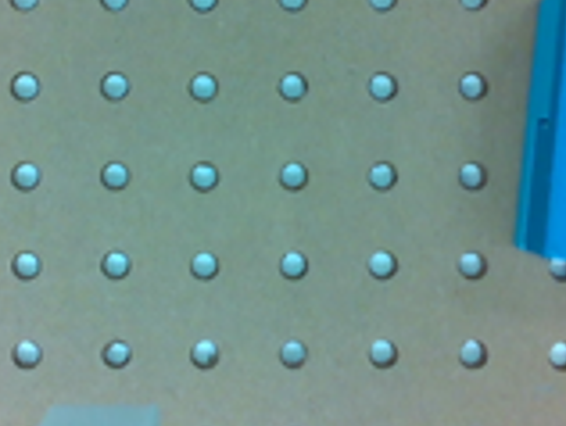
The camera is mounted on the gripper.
**Taking depth into account, what's the distance between the spot at <127, 191> and the spot at <155, 177>?**
0.9 cm or so.

**what's the real distance the spot at <417, 173> to the spot at <134, 288>**
Roughly 8.6 cm.

**The spot at <417, 173>: less than 14 cm from camera?**
No

**camera to the spot at <127, 191> distance pls**
Roughly 30.8 cm.

